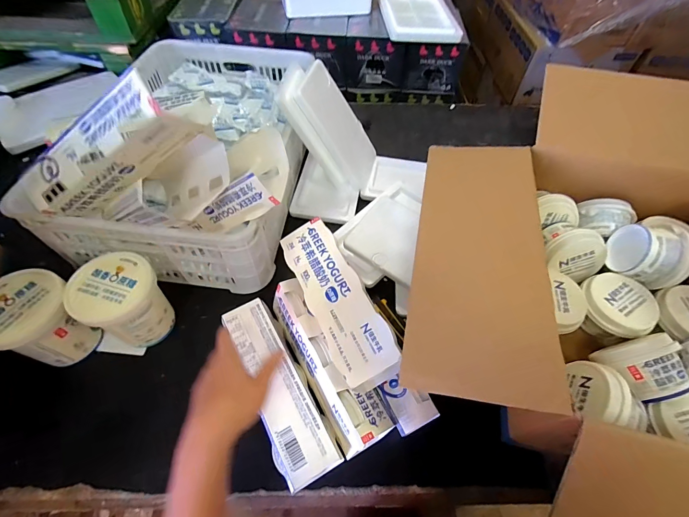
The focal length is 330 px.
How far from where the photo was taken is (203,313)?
602 mm

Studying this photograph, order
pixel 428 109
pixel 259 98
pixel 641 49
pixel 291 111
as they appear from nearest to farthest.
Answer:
pixel 291 111
pixel 259 98
pixel 428 109
pixel 641 49

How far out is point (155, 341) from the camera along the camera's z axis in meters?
0.56

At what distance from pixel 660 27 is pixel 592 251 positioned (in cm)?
130.0

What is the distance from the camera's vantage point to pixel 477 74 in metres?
1.67

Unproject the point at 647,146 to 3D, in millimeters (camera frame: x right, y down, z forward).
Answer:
(449, -166, 494)

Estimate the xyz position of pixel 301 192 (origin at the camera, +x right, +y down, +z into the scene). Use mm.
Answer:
(-101, -153, 780)

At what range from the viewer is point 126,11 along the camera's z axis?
3.068 ft

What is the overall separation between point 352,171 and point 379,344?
1.456 feet

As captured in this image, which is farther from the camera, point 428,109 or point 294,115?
point 428,109

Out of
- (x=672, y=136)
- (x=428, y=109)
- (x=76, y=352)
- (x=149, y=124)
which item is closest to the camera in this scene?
(x=149, y=124)

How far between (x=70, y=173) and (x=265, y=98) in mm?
444

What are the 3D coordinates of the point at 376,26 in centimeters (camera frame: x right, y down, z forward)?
(10.6, -76.4, 110.1)

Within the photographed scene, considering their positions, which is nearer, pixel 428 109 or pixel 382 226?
pixel 382 226

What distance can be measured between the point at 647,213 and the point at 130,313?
0.81m

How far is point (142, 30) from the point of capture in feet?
3.32

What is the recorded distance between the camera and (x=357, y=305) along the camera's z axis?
0.47 metres

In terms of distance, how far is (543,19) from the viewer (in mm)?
1221

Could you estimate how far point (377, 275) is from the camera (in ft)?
2.04

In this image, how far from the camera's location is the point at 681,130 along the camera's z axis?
1.547 feet

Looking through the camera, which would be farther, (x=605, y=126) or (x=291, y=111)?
(x=291, y=111)

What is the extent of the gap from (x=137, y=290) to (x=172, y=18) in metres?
1.01

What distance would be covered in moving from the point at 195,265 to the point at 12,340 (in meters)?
0.26
